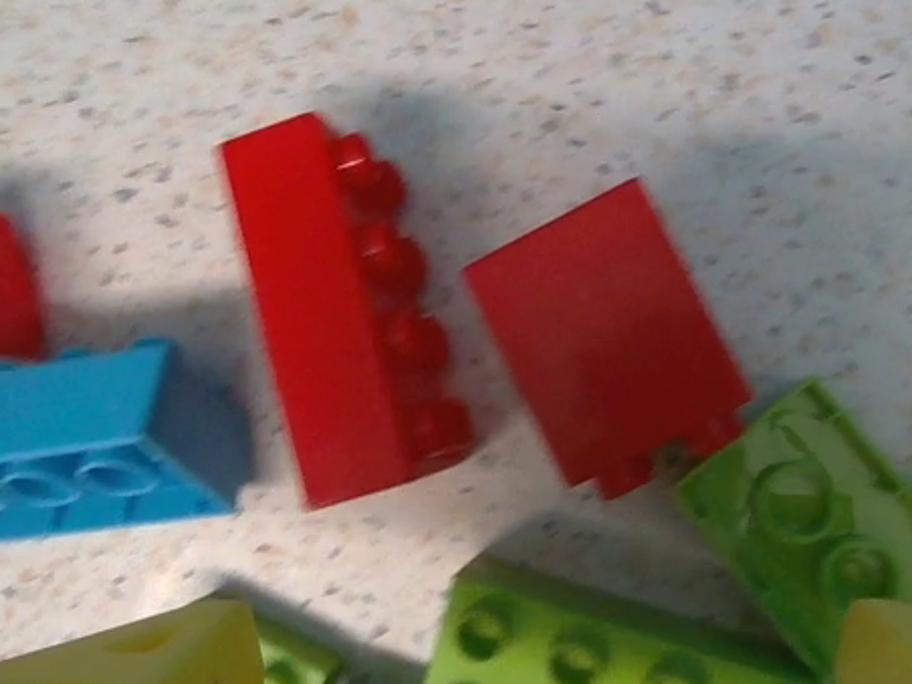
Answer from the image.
For the fingertips to be even with the blue brick near 81,440, the arm must advance 4 cm.
Along the gripper's pointing direction, the lime green brick near 804,509 lies ahead of the fingertips by 4 cm.
Relative to the gripper, the lime green brick near 804,509 is on the right.
